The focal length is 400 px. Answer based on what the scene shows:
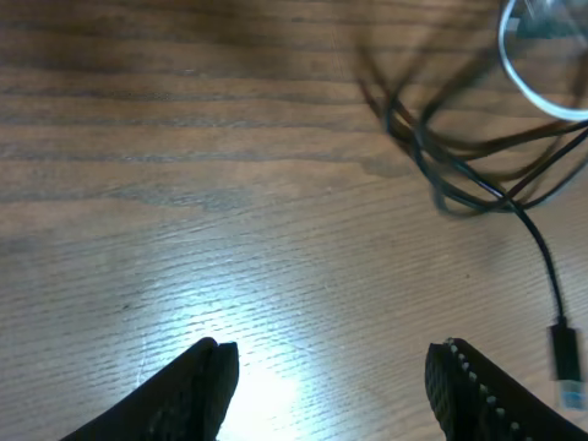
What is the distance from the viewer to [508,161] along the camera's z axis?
22.9 cm

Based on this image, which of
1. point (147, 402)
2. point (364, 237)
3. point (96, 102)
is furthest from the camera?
point (364, 237)

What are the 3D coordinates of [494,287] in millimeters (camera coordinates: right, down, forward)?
(131, 44, 248)

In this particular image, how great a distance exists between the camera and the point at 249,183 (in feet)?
0.603

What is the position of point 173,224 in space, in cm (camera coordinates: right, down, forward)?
(-5.1, 0.2, 17.7)

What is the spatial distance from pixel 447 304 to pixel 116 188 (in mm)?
192

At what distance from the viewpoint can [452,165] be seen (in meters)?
0.217

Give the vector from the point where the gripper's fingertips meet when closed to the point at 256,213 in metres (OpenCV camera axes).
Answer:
(-0.025, -0.037, 0.093)

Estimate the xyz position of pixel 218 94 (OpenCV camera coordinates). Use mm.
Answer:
(-31, -53, 172)

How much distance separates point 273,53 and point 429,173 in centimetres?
10.3

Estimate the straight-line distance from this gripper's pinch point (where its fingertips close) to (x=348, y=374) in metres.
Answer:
0.143

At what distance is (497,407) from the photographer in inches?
2.48

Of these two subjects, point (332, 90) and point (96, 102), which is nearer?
point (96, 102)

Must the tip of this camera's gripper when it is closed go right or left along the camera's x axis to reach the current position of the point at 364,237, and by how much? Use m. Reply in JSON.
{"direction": "right", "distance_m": 0.029}

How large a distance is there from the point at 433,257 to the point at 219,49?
157mm

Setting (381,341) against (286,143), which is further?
(381,341)

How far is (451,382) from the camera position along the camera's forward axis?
0.084 meters

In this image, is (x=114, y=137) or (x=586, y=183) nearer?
(x=114, y=137)

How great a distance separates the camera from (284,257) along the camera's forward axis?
197 millimetres

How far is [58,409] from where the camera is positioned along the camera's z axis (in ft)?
0.589

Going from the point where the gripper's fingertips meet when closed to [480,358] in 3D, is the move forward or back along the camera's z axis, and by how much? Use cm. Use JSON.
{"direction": "back", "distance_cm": 1.8}

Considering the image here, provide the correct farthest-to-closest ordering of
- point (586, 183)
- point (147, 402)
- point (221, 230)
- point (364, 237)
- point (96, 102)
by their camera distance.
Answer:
1. point (586, 183)
2. point (364, 237)
3. point (221, 230)
4. point (96, 102)
5. point (147, 402)

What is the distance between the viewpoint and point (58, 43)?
0.496ft

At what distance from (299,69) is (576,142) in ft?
0.644

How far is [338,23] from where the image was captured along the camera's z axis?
18.0 cm

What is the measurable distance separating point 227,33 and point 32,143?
85 mm

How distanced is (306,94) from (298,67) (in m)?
0.012
